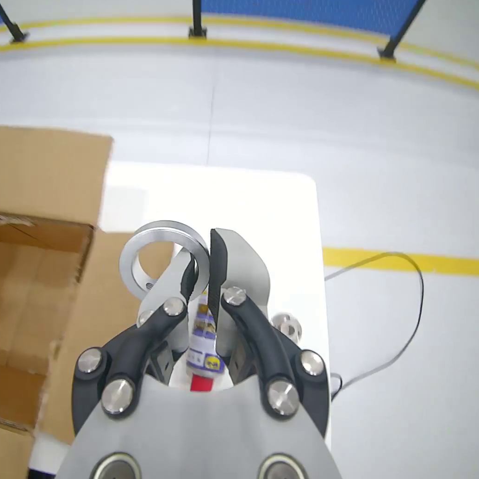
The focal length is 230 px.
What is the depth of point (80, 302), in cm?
25.5
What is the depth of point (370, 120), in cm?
140.4
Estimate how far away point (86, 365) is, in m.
0.072
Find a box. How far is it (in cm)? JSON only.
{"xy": [15, 255], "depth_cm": 42.9}
